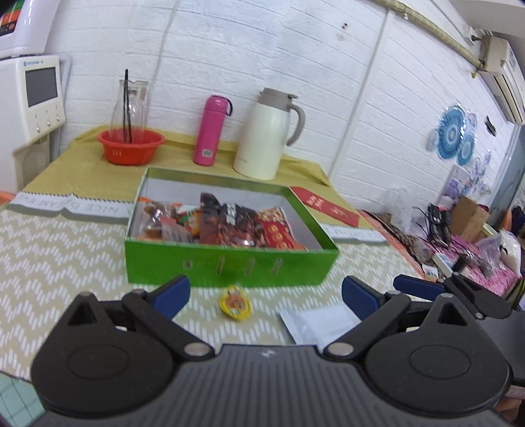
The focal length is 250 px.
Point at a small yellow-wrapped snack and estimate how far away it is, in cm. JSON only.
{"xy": [235, 301], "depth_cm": 27.0}
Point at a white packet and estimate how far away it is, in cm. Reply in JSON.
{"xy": [315, 324], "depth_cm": 26.3}
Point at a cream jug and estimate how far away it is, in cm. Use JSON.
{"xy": [267, 135], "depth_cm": 63.9}
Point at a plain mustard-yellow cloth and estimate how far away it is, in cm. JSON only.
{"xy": [89, 171], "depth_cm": 43.2}
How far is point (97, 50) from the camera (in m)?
0.44
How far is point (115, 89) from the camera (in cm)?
52.7
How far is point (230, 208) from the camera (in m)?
0.37
